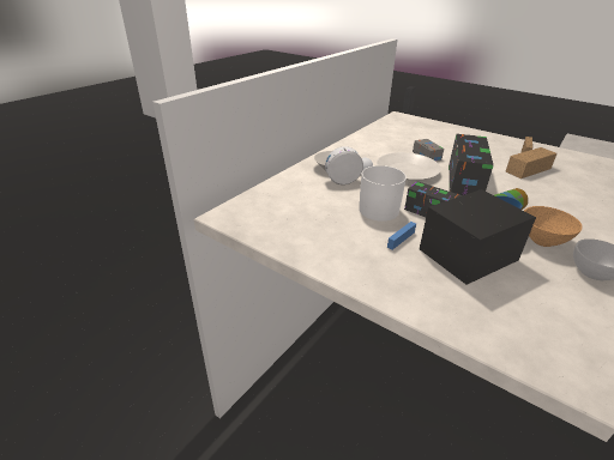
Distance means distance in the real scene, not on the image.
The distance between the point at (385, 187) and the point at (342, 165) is 17 cm.
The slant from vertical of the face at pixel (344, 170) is 0°.
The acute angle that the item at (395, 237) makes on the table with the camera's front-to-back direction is 43°.
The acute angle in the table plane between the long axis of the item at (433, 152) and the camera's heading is 21°.
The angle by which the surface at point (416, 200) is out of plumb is 0°.
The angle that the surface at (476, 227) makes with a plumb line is 90°.
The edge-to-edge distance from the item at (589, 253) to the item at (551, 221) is 1 cm.
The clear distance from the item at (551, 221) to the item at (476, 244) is 4 cm.
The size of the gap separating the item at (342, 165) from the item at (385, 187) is 8 cm.
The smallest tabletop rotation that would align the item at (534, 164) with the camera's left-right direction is 30°.
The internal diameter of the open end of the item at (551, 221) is 9 cm.
